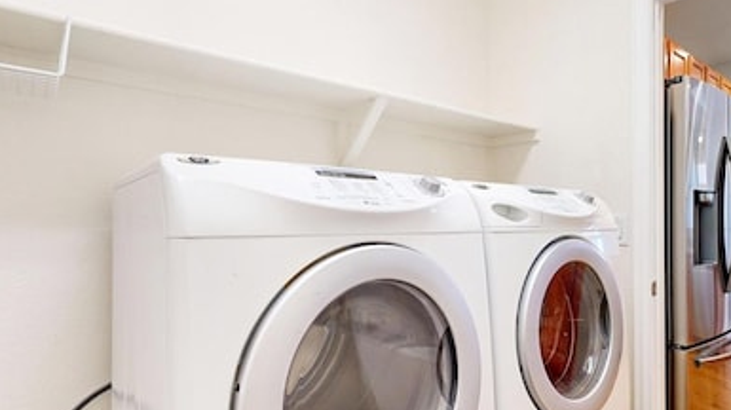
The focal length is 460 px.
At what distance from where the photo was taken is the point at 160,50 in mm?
1166

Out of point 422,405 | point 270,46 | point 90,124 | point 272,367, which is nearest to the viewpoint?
point 272,367

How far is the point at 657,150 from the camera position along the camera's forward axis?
160 cm

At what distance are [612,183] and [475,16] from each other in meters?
1.05

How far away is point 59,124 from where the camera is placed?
121 centimetres

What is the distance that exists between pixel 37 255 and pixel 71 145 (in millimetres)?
279

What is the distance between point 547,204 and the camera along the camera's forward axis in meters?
1.15

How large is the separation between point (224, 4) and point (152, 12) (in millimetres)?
222

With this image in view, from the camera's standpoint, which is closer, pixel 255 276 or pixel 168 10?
pixel 255 276

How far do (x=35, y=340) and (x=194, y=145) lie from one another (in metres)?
0.62

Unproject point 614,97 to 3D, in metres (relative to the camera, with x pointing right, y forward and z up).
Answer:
(0.97, 1.71, 0.41)

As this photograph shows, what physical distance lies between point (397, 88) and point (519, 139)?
0.62 meters

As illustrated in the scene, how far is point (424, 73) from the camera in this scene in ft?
6.50

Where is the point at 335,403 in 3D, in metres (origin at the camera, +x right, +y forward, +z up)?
(-0.05, 0.84, -0.37)

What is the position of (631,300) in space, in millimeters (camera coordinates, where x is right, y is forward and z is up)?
(985, 1595, -355)

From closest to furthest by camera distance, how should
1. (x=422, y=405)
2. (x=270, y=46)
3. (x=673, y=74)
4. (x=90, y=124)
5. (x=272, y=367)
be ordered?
1. (x=272, y=367)
2. (x=422, y=405)
3. (x=90, y=124)
4. (x=270, y=46)
5. (x=673, y=74)

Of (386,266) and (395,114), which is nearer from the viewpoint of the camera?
(386,266)

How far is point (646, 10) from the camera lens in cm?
162

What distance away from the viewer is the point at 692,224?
5.41 ft

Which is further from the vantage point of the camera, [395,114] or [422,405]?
[395,114]

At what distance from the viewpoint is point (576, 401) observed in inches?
42.9

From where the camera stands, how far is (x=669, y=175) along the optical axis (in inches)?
65.4

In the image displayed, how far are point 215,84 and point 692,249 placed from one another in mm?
1785
